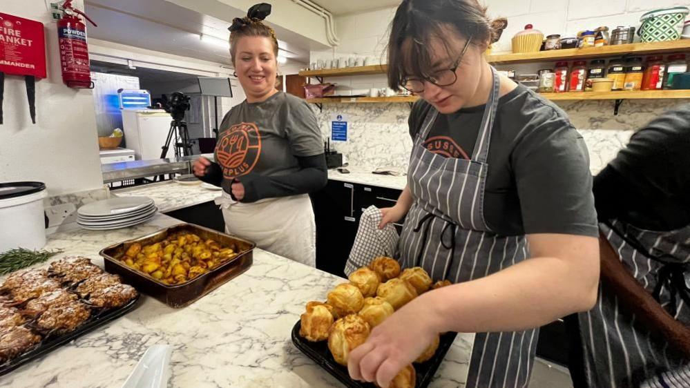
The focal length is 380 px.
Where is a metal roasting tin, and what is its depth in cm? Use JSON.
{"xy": [189, 286], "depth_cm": 91.9}
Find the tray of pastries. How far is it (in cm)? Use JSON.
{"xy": [362, 316], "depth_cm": 75.2}
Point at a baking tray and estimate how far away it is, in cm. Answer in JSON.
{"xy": [342, 371], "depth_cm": 67.9}
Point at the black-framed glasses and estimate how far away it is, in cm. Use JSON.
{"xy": [436, 76], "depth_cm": 75.9}
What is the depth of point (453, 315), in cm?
57.5
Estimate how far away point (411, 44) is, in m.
0.748
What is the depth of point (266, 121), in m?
1.390
